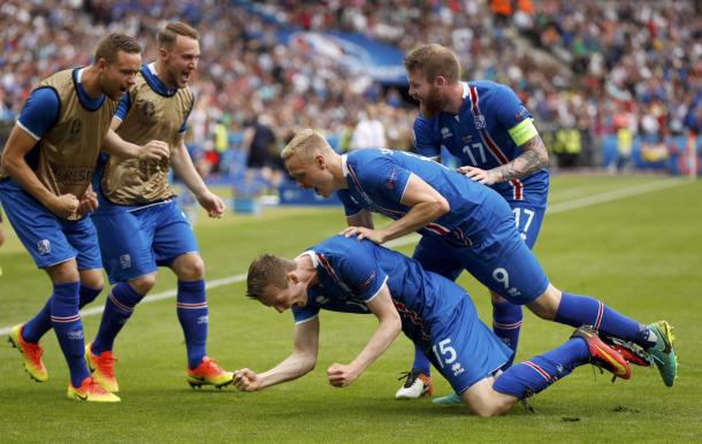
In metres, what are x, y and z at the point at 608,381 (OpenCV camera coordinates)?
(1.71, 1.06, 17.00)

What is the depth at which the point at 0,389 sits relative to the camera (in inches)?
678

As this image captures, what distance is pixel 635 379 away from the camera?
1711cm

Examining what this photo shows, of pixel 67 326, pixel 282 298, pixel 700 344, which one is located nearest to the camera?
pixel 282 298

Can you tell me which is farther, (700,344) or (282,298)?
(700,344)

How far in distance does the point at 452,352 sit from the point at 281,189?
42.8 metres

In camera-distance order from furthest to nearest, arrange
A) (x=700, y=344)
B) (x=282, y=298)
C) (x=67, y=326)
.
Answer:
(x=700, y=344) > (x=67, y=326) > (x=282, y=298)

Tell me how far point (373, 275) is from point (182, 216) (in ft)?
14.8

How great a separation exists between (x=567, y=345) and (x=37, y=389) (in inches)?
168

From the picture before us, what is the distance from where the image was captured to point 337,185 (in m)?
14.3

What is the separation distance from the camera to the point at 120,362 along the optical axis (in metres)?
19.3

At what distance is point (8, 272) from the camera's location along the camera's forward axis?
103 feet

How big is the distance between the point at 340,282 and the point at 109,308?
402 centimetres

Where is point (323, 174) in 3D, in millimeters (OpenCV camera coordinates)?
(-148, -262, 14062)

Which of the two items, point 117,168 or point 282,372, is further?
point 117,168

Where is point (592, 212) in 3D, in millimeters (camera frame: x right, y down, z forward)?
(4690, -190, 49844)

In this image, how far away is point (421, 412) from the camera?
15.2 meters

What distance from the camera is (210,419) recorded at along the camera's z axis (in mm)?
14828

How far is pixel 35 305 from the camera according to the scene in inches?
995

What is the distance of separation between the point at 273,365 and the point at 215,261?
48.9 feet

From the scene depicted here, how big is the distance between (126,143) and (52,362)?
134 inches

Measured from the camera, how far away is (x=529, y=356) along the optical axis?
19.2 metres
